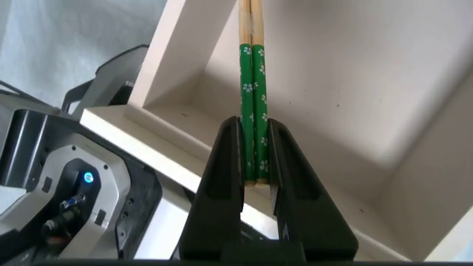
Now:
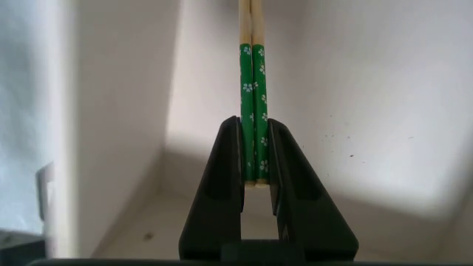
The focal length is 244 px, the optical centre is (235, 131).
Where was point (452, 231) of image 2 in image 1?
[386, 170]
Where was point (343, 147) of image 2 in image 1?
[329, 93]
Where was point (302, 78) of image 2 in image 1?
[314, 38]
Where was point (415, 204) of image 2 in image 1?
[367, 147]
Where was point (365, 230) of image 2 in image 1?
[329, 161]
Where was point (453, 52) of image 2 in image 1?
[408, 43]
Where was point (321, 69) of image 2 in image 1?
[327, 35]
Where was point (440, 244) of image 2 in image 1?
[377, 181]
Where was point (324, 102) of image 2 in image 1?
[324, 58]
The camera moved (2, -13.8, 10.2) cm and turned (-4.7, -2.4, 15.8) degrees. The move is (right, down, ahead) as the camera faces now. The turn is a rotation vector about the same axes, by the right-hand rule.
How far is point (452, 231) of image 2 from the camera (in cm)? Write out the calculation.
Same point in image 1: (386, 170)
Lens distortion: small
Corrected for the turn = (386, 170) rotated by (4.7, 2.4, -15.8) degrees = (402, 106)
Parallax in y = 106 − 231 = -125 px
Pixels from centre = 106 − 131 = -25 px
Depth = (focal length × move down − pixels from centre × move ahead) ÷ parallax = (244 × (-13.8) − (-25) × 10.2) ÷ (-125) = (-3367.2 − (-255)) ÷ (-125) = -3112.2 ÷ (-125) = 24.9 cm
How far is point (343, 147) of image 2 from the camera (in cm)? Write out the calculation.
Same point in image 1: (329, 93)
Lens distortion: small
Corrected for the turn = (329, 93) rotated by (4.7, 2.4, -15.8) degrees = (326, 45)
Parallax in y = 45 − 147 = -102 px
Pixels from centre = 45 − 131 = -86 px
Depth = (focal length × move down − pixels from centre × move ahead) ÷ parallax = (244 × (-13.8) − (-86) × 10.2) ÷ (-102) = (-3367.2 − (-877.2)) ÷ (-102) = -2490 ÷ (-102) = 24.4 cm
